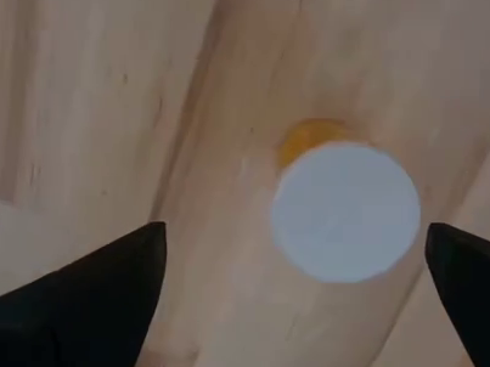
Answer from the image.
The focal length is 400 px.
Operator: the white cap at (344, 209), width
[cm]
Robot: 4.5 cm
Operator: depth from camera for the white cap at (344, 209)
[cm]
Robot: 11.8 cm
